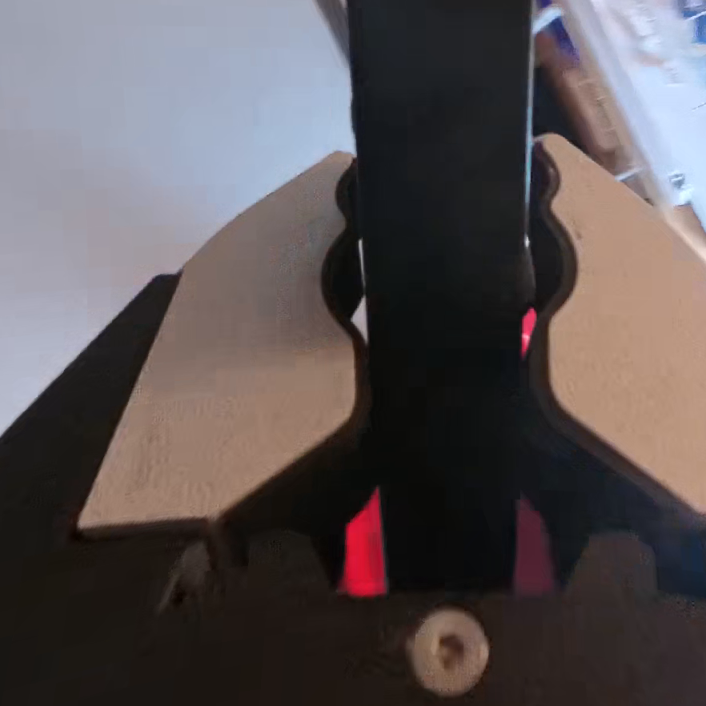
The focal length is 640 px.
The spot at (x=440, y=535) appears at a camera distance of 9.6 centimeters.
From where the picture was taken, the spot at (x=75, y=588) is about 6.8 centimeters away.
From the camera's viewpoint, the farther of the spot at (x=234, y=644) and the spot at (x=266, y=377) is the spot at (x=266, y=377).
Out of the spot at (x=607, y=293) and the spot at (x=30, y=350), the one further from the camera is the spot at (x=30, y=350).
